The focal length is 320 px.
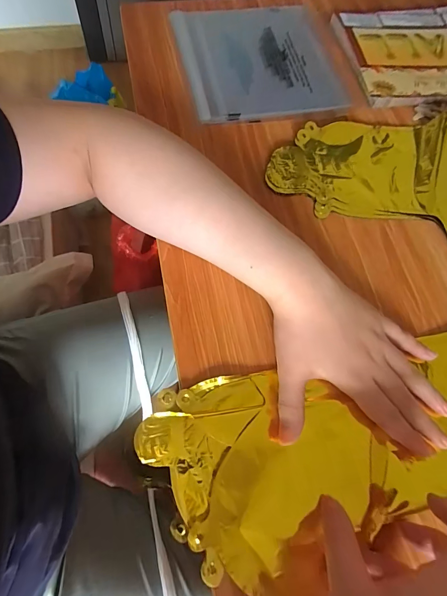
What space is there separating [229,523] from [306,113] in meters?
0.419

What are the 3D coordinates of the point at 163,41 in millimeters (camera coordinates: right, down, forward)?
(-86, -360, 414)

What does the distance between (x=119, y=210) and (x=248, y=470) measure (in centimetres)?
24.5

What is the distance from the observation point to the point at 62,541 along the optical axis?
1.211 ft

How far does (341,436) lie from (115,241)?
1.446 feet

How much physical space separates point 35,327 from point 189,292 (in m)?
0.304

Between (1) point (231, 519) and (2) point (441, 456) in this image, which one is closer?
(1) point (231, 519)

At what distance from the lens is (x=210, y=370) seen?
277mm

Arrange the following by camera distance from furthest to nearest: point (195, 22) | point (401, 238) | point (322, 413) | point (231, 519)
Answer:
point (195, 22) > point (401, 238) > point (322, 413) > point (231, 519)

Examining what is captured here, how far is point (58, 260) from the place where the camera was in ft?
1.905

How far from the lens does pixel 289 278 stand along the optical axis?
0.261 m

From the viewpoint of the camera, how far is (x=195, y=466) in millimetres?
253

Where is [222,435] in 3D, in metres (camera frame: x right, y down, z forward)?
(-0.003, 0.105, 0.261)

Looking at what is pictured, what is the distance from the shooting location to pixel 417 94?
39.5cm

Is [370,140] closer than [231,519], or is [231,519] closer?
[231,519]

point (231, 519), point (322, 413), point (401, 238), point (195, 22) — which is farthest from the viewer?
point (195, 22)

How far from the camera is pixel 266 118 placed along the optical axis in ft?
1.207

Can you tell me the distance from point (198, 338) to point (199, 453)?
88 mm

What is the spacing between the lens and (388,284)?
32.8cm

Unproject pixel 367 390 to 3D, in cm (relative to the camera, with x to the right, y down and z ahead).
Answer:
(11.0, 7.1, 27.1)

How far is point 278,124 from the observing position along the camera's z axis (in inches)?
14.46

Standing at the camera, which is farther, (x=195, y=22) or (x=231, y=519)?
(x=195, y=22)

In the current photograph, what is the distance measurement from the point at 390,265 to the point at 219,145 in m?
0.221
